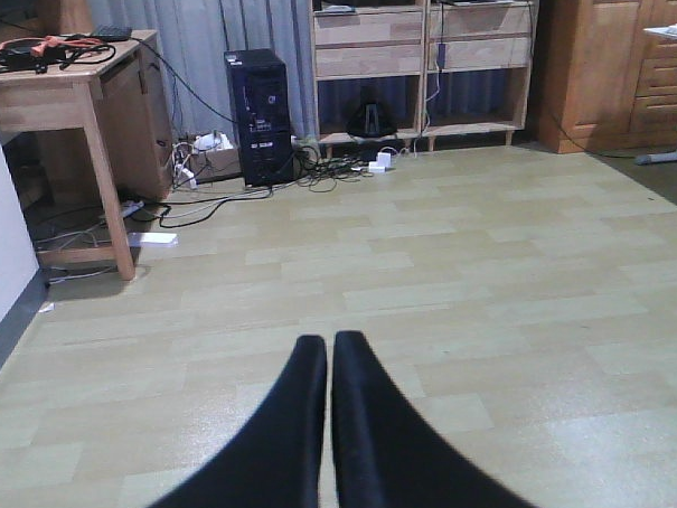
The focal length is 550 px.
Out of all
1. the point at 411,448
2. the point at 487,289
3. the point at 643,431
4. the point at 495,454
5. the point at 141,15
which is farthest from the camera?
the point at 141,15

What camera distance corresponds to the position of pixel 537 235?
2221 millimetres

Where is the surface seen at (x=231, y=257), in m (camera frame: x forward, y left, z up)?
(2.017, 0.392, -0.016)

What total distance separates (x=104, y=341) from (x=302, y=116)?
1818 millimetres

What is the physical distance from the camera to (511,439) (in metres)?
1.248

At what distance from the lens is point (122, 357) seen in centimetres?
155.4

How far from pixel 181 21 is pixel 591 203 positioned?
2183 mm

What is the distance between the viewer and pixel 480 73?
10.138 feet

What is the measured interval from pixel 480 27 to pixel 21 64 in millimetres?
2059

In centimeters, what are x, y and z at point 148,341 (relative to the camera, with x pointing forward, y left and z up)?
(160.2, 54.9, -25.5)

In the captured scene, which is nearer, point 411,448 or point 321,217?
point 411,448

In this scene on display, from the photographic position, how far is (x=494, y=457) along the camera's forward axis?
1.210 metres

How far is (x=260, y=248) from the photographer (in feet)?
6.801

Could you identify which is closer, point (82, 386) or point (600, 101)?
point (82, 386)

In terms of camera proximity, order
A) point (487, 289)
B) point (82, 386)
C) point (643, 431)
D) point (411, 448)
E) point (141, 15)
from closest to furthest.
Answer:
point (411, 448) < point (643, 431) < point (82, 386) < point (487, 289) < point (141, 15)

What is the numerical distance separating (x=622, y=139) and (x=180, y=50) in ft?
7.925

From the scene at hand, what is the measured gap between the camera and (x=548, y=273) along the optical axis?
195.9 centimetres

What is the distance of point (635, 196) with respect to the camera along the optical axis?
2520mm

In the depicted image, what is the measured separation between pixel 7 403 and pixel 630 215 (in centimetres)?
234.2

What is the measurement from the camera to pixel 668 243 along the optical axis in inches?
83.77

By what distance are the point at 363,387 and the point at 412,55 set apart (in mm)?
2843

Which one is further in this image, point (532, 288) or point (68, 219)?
point (68, 219)

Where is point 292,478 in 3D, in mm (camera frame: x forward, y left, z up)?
(74, 6, -30)
